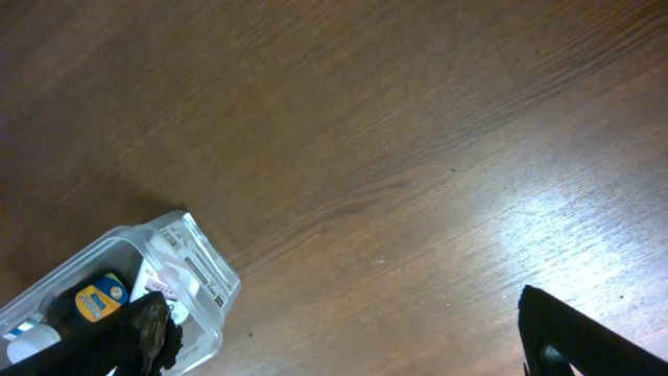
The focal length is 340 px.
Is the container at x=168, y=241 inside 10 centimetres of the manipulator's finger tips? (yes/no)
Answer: No.
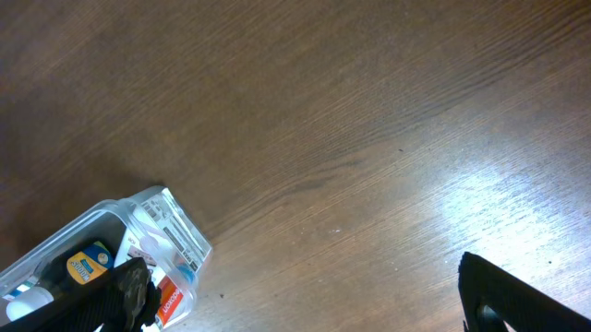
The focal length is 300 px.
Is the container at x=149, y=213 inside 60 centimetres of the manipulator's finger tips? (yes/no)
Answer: Yes.
